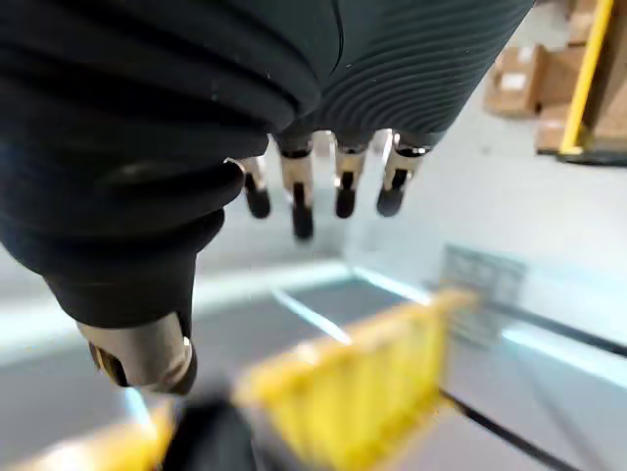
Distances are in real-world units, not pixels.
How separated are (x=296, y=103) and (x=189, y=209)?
0.109ft

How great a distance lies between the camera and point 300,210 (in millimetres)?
182

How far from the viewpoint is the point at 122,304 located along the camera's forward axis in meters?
0.076

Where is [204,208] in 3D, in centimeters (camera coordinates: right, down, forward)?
(-2.3, -0.9, 6.7)

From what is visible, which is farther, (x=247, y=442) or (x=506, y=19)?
(x=247, y=442)

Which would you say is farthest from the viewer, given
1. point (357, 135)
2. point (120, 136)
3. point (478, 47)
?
point (357, 135)

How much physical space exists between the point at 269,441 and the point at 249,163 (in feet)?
0.486

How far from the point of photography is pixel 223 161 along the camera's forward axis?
0.219ft

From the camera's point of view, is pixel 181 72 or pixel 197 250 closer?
pixel 181 72

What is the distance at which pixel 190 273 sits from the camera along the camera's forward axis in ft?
0.278

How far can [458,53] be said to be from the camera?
0.067 meters

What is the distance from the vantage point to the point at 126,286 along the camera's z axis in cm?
7.1

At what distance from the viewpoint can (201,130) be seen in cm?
5.3

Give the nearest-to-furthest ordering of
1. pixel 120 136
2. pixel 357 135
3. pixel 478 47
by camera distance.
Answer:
pixel 120 136, pixel 478 47, pixel 357 135

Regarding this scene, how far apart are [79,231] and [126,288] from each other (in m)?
0.023

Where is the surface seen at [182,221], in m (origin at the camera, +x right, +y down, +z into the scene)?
(-0.027, -0.006, 0.065)

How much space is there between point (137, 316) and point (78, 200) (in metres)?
0.041

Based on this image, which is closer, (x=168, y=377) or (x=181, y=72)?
(x=181, y=72)

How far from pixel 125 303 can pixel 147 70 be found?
0.057 m

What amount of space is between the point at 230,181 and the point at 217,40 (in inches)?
1.19

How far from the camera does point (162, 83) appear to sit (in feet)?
0.147

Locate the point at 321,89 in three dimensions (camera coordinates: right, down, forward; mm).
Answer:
(4, -38, 72)

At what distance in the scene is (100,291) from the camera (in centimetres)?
7.1
